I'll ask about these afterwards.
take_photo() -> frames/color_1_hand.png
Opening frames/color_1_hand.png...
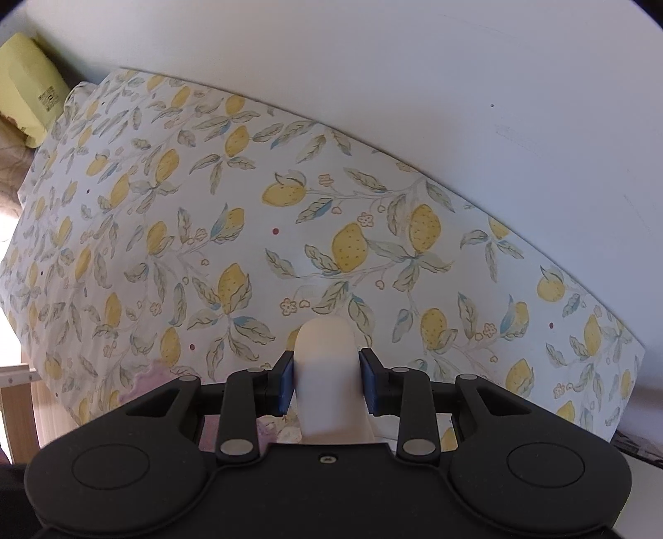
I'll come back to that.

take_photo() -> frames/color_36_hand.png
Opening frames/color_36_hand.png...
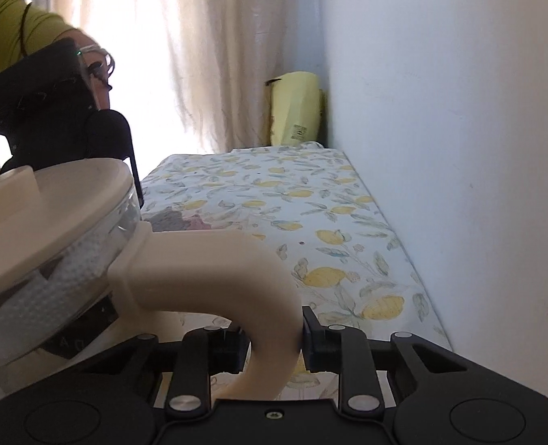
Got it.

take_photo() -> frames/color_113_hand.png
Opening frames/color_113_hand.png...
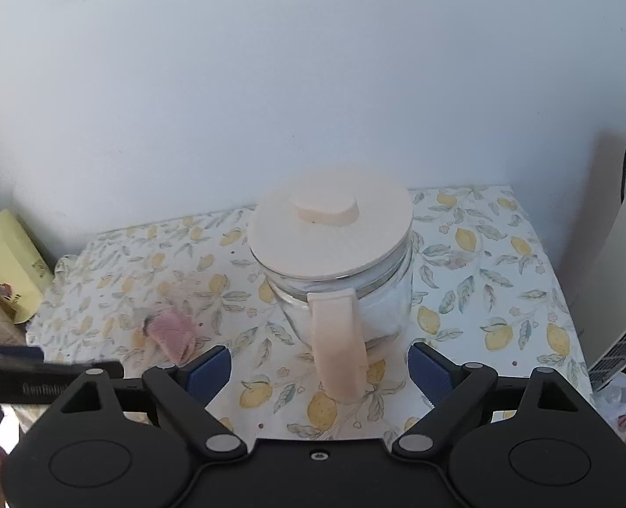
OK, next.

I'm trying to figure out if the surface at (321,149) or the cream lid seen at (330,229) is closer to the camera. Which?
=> the cream lid seen at (330,229)
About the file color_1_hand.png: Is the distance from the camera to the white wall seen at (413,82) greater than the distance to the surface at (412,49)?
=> yes
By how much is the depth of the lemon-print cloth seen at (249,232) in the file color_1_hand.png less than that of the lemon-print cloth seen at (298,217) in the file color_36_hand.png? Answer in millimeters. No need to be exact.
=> 143 mm
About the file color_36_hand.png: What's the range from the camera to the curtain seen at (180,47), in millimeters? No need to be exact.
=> 1047 mm
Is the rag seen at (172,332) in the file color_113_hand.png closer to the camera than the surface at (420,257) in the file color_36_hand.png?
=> no
